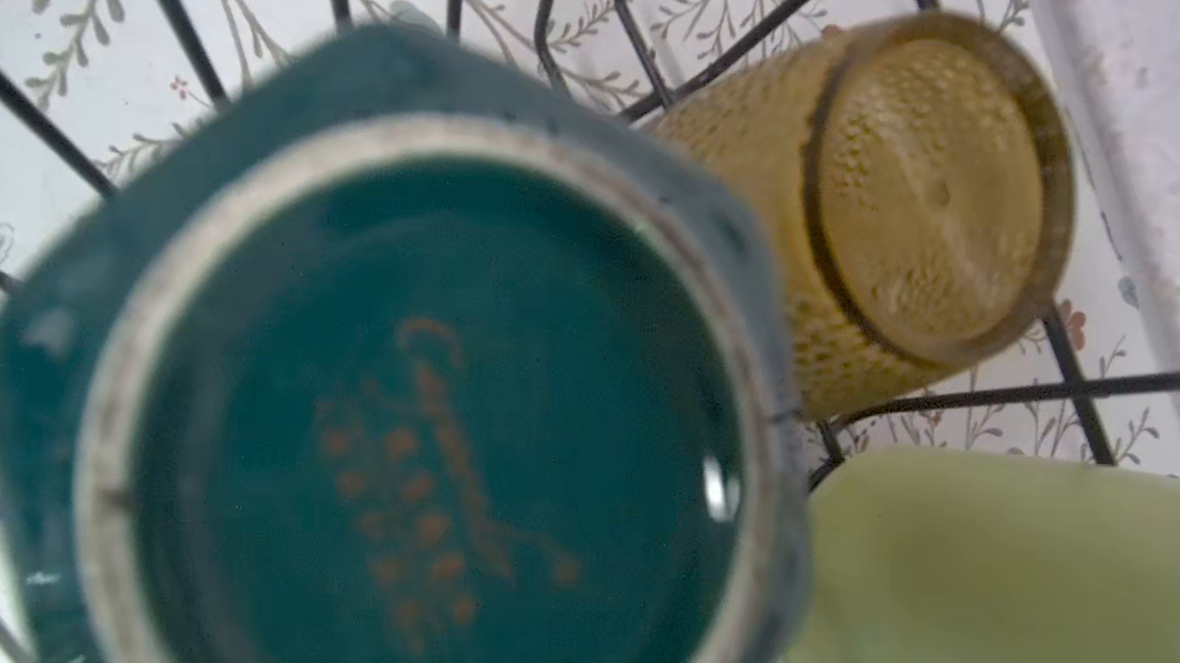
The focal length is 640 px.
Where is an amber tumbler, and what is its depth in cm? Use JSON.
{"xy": [910, 205], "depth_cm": 9.6}
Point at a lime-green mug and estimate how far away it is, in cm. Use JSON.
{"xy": [1087, 654], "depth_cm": 11.4}
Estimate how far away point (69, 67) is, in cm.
15.8
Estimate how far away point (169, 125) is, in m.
0.16
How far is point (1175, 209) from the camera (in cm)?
25.7
